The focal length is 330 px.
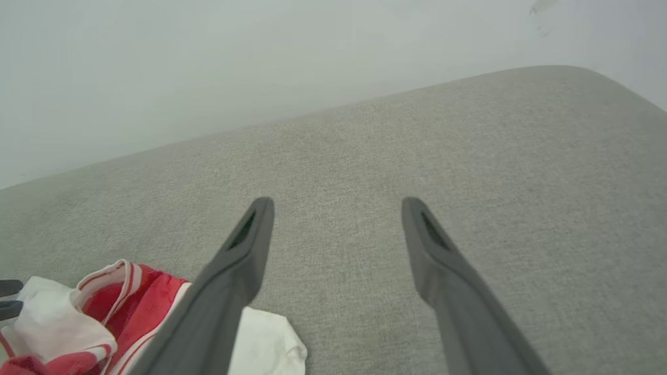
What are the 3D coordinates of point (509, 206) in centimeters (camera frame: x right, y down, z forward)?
(13.6, 1.5, 24.6)

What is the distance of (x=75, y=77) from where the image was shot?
574mm

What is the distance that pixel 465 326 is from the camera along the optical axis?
7.1 cm

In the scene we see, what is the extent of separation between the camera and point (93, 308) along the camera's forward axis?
0.219m

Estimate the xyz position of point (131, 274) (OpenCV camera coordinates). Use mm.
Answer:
(-152, 66, 238)

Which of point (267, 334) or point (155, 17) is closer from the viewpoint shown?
point (267, 334)

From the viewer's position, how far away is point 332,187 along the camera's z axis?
30.2cm

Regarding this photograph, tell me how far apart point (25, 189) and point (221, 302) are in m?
0.625

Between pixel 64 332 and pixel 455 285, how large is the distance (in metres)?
0.238

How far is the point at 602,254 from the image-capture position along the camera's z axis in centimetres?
20.4

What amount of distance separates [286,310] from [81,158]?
28.12 inches

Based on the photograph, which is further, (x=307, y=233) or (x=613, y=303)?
(x=307, y=233)

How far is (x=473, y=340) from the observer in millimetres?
68

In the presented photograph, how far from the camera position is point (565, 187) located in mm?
249

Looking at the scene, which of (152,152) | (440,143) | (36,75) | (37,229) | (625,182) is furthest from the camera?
(36,75)

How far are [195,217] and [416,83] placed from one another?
0.464m

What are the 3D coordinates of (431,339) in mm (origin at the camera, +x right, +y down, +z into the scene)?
(59, 91, 190)

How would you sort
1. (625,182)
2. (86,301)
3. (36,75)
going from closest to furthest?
(86,301) → (625,182) → (36,75)

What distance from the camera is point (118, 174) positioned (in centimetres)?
43.4

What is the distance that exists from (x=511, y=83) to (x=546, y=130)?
0.117 metres

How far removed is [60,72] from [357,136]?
584 mm

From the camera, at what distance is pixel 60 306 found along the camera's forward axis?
7.78 inches

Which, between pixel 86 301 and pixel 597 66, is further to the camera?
pixel 597 66
